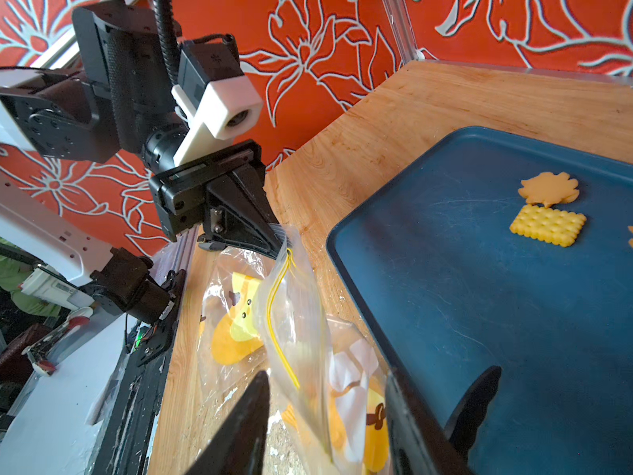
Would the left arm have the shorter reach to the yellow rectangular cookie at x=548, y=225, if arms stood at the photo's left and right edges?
no
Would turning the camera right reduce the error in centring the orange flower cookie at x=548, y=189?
yes
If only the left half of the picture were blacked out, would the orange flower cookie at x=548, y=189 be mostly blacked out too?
no
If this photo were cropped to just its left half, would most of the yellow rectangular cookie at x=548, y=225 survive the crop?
no
